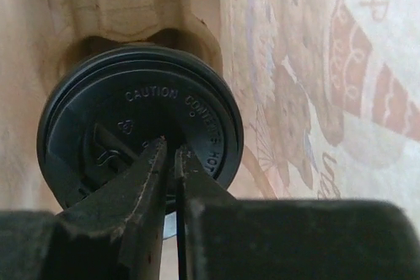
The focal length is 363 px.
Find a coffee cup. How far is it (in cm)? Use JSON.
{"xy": [119, 105], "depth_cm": 14.2}
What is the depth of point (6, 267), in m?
0.032
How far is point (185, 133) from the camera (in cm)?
14.7
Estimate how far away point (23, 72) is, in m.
0.218
